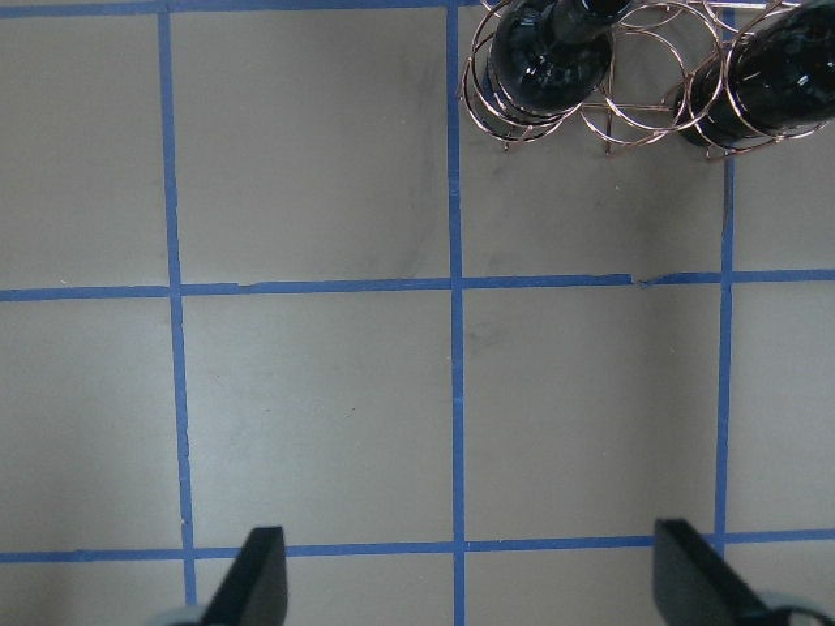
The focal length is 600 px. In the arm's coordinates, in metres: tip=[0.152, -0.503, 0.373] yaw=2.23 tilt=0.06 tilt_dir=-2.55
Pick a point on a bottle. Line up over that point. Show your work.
Bottle: at (549, 59)
Going straight down, the gripper lands at: (434, 366)
Offset right in the image ≈ 0.063 m
Offset up in the image ≈ 0.194 m
Image right, in the arm's axes = (cos(yaw), sin(yaw)) = (cos(2.23), sin(2.23)) = (-0.612, 0.790)
Image up, in the arm's axes = (-sin(yaw), cos(yaw)) = (-0.790, -0.612)
Move = offset right × image right + offset up × image up = 0.063 × (-0.612, 0.790) + 0.194 × (-0.790, -0.612) = (-0.192, -0.069) m
New position = tip + move = (0.152, -0.503) + (-0.192, -0.069) = (-0.040, -0.572) m
Distance to move = √((-0.192)² + (-0.069)²) = 0.204 m
Already lined up (within 0.02 m)? 0.204 ≥ 0.02, so no
